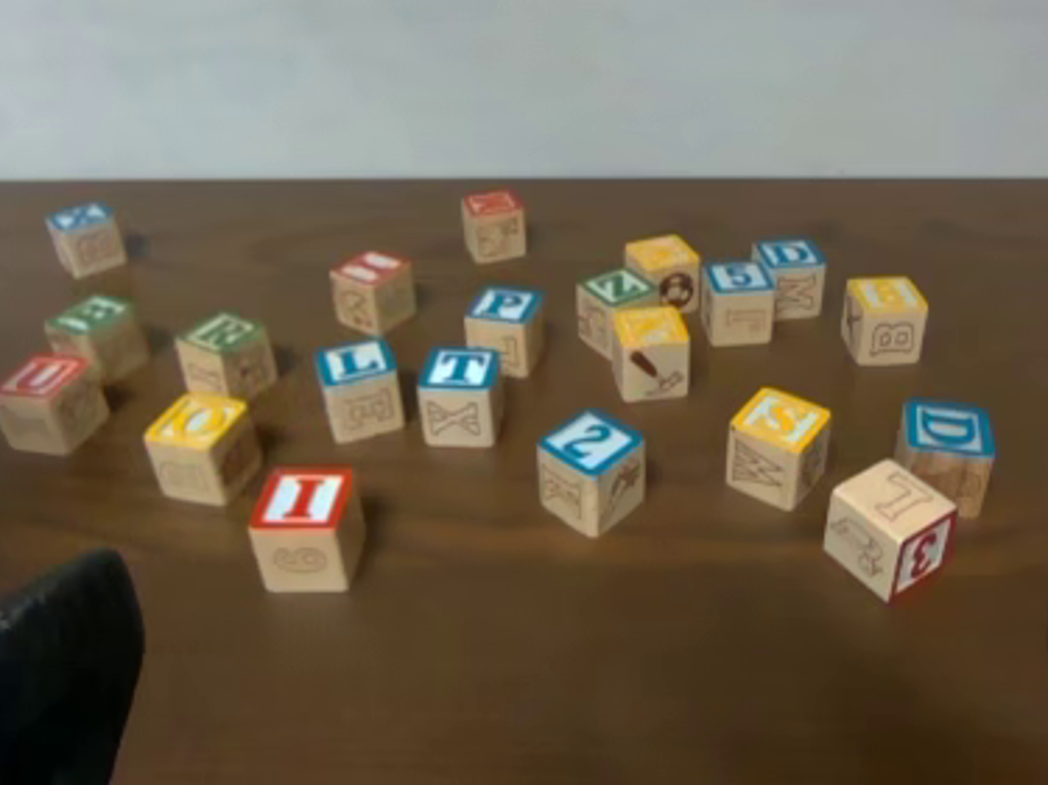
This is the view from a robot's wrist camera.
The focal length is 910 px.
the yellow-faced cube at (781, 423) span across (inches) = 1.5
